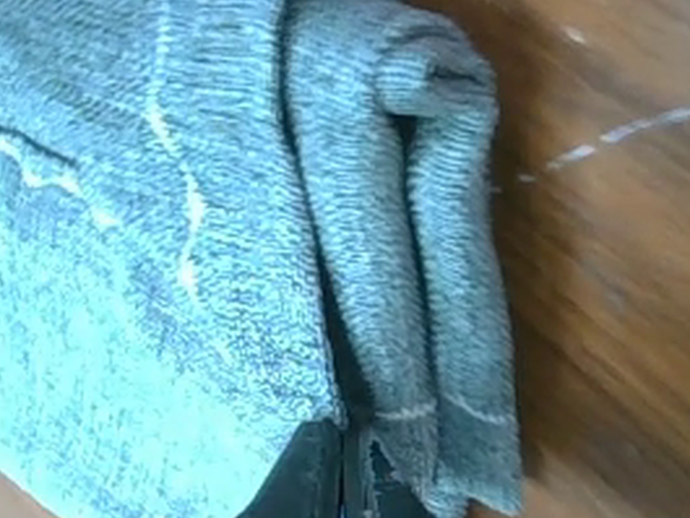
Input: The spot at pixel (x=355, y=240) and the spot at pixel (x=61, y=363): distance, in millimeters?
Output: 122 mm.
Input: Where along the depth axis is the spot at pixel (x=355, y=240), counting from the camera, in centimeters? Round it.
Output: 13 cm.
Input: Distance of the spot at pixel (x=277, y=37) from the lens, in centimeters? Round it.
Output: 12 cm.
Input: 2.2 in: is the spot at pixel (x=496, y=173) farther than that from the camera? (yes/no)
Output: Yes.
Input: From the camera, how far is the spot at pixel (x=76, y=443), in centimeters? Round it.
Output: 24 cm.
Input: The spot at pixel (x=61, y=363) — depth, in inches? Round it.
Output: 9 in.
